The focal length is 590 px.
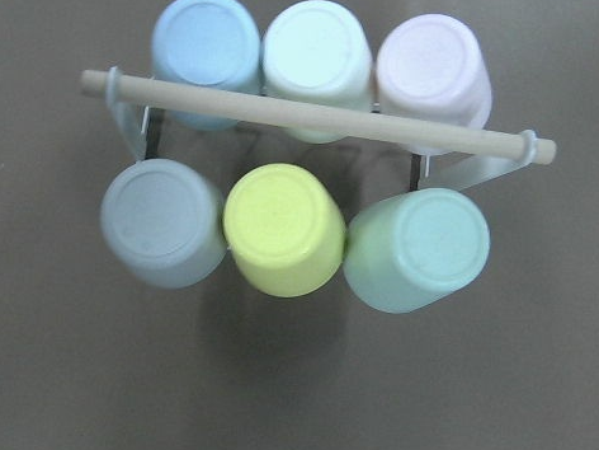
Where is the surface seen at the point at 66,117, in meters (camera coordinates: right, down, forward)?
(-0.180, -0.083, 0.450)

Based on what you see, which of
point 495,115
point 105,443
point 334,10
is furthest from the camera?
point 495,115

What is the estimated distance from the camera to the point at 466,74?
1.066 feet

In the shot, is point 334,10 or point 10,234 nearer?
point 334,10

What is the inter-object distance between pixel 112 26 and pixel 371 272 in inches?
11.45

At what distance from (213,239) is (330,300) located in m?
0.179

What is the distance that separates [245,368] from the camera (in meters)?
0.452

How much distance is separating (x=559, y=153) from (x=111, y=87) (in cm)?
38.7

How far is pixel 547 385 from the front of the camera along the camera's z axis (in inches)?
19.17

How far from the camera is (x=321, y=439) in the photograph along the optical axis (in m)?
0.455

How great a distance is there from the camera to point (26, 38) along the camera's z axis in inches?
17.74

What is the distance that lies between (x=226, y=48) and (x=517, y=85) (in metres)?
0.302

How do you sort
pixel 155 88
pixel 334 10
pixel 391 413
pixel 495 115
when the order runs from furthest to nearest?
pixel 495 115, pixel 391 413, pixel 334 10, pixel 155 88

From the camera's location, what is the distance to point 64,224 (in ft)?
1.448

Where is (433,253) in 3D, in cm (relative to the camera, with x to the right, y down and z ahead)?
(7.1, 1.5, 31.7)

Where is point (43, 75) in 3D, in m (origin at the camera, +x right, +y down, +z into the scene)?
(-0.199, -0.116, 0.450)

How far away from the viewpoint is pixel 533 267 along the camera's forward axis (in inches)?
19.54

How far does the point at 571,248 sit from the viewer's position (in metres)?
0.503

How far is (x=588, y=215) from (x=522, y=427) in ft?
0.606

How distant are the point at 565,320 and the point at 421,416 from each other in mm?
144

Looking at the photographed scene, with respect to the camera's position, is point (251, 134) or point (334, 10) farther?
point (251, 134)

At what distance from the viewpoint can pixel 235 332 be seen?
454mm
